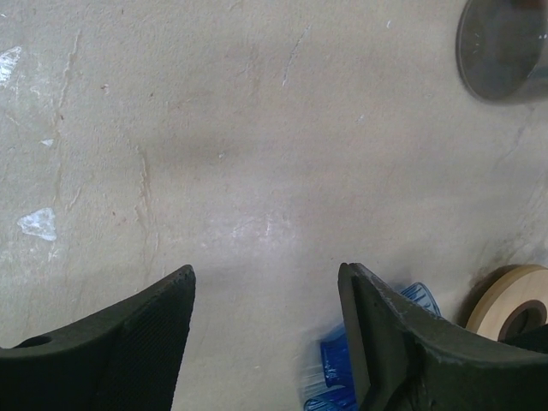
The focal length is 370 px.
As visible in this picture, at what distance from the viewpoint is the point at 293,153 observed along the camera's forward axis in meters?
0.225

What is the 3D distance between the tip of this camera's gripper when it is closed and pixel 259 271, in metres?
0.094

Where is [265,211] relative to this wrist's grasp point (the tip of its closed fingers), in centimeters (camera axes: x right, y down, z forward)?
(-0.5, -2.2, 8.2)

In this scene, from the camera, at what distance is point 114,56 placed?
7.08 inches

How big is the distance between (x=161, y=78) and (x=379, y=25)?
0.132 meters

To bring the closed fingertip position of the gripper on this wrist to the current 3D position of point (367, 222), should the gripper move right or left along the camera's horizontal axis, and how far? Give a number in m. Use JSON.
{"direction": "right", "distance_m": 0.067}

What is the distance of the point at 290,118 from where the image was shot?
21.8 centimetres

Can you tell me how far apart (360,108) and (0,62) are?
0.610 feet

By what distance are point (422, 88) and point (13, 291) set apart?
0.269m

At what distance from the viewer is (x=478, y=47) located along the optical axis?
0.244 meters

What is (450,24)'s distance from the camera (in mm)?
235

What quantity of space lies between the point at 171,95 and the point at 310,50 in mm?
82

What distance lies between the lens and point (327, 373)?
266 mm

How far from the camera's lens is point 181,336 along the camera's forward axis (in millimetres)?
123

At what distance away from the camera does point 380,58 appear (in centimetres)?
22.6

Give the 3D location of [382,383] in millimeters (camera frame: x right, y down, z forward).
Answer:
(26, 43, 87)

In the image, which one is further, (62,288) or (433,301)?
(433,301)

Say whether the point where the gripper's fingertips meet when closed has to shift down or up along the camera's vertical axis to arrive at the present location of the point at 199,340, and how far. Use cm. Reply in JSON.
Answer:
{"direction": "down", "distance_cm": 6.2}

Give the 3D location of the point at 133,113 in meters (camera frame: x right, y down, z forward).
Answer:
(-0.071, -0.046, 0.190)

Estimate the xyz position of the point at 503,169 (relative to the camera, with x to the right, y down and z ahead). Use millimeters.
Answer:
(187, -29, 289)

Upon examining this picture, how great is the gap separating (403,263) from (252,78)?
7.08 inches

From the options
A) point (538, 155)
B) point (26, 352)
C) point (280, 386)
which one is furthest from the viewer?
point (538, 155)

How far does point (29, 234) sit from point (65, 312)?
1.92 inches

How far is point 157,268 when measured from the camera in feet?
0.713

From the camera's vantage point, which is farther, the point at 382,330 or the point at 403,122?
the point at 403,122

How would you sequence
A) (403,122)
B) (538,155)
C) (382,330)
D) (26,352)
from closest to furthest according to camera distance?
(26,352) → (382,330) → (403,122) → (538,155)
